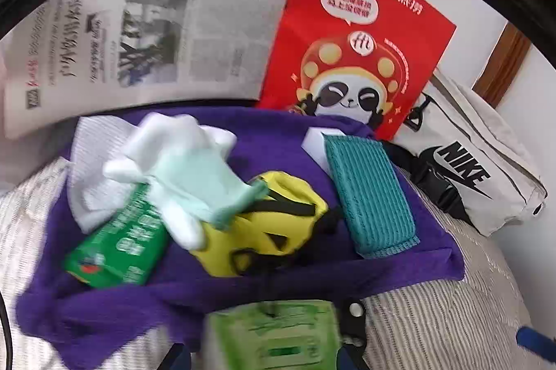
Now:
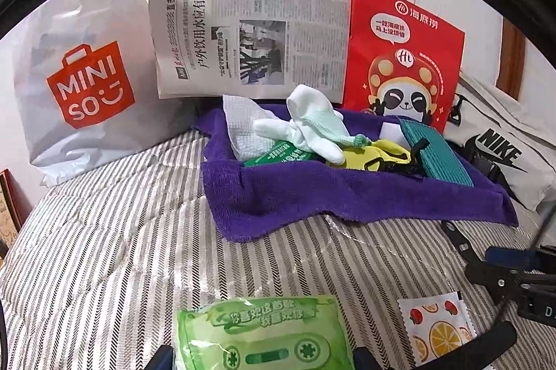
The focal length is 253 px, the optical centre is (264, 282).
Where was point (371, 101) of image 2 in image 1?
[300, 97]
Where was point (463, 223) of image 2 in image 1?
[381, 296]
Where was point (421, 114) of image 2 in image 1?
[368, 113]
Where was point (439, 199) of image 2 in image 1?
[347, 287]
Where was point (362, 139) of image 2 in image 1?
[231, 210]
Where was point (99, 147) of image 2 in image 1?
out of view
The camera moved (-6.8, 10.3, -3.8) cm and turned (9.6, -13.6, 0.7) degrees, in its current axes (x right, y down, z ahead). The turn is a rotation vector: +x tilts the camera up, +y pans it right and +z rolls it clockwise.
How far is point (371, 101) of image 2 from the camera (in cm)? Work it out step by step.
In image 1: (300, 97)
Lens distortion: too large to triangulate
Depth ~ 28.9 cm
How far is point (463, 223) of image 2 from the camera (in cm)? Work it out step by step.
In image 1: (381, 296)
Lens distortion: too large to triangulate
Depth ~ 19.7 cm
